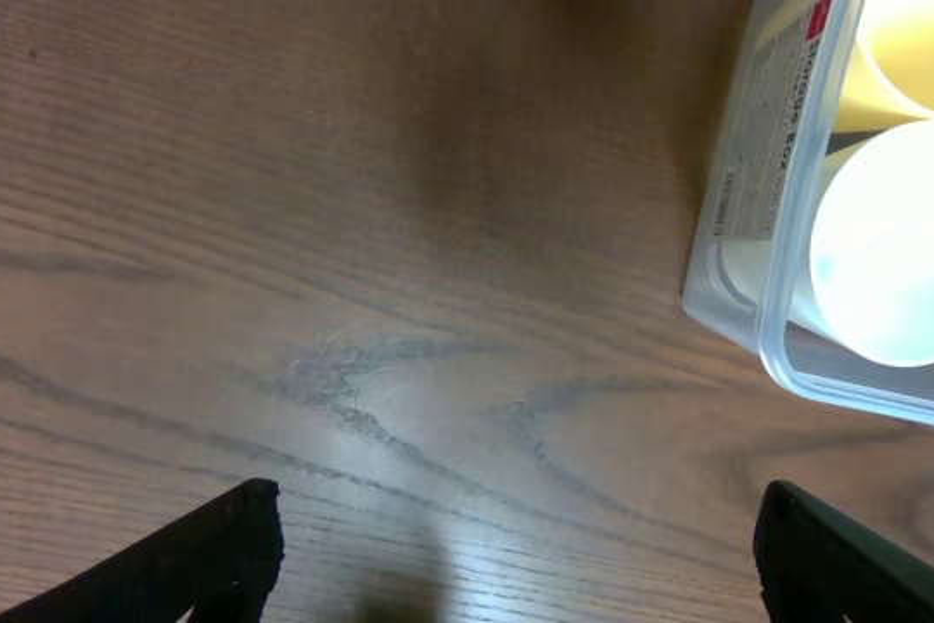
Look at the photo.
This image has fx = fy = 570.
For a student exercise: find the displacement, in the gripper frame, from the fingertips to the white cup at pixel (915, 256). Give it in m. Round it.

Right 0.14 m; up 0.01 m; forward 0.11 m.

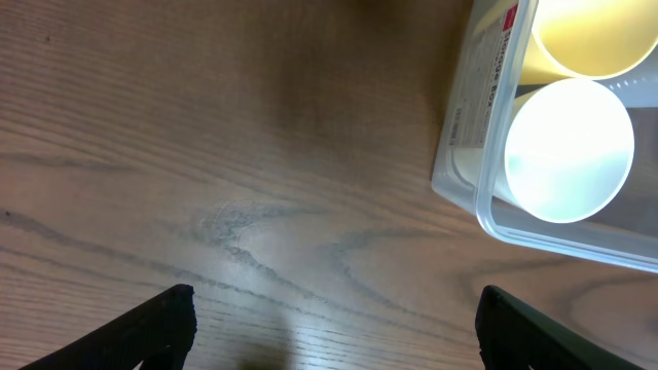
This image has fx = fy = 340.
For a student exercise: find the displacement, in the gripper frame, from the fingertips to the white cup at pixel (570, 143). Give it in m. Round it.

Right 0.13 m; up 0.01 m; forward 0.11 m.

